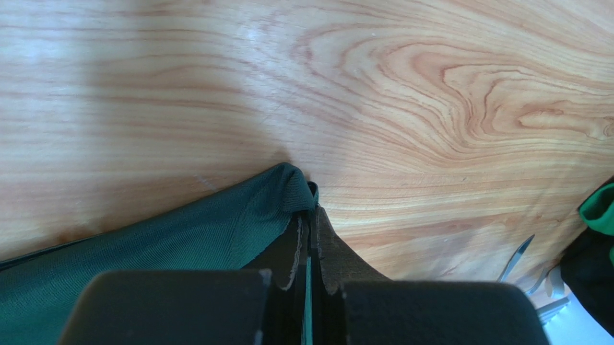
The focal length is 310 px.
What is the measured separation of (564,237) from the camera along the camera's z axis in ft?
1.26

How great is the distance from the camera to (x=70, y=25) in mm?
81

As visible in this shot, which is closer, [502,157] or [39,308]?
[39,308]

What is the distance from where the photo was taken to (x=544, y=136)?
219mm

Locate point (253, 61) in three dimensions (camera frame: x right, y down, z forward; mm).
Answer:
(-20, -39, 106)

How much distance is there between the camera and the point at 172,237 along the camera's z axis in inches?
5.13

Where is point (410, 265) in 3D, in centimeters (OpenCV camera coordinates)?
(7.9, 7.2, 24.8)

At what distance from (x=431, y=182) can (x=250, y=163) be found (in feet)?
0.39

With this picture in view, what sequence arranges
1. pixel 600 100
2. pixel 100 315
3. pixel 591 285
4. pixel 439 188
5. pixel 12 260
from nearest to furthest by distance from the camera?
1. pixel 100 315
2. pixel 12 260
3. pixel 439 188
4. pixel 600 100
5. pixel 591 285

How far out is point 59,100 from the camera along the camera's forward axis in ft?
0.29

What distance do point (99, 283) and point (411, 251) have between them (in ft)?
0.76

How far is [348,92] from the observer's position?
0.13 meters

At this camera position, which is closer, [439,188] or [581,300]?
[439,188]

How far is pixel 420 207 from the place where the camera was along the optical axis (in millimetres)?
205

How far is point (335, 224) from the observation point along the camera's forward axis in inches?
6.98

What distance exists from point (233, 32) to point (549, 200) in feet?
1.06

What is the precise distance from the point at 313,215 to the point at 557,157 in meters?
0.23
